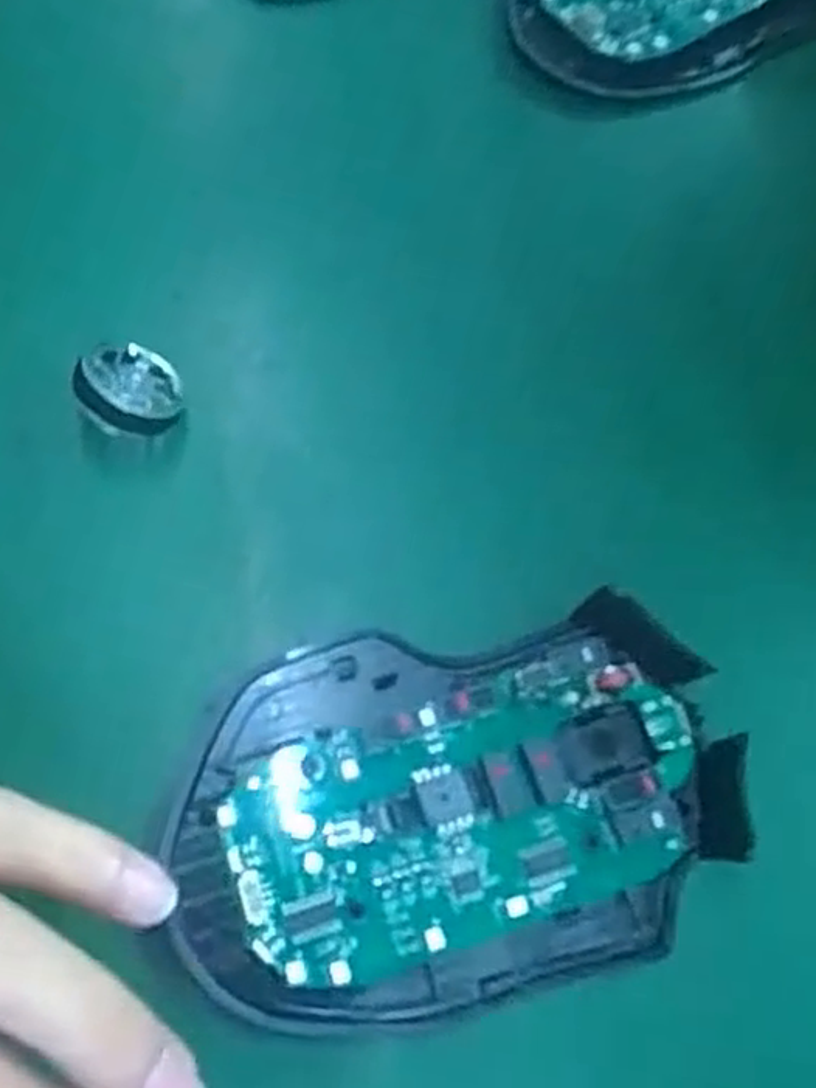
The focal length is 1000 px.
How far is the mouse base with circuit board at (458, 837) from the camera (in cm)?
20.3
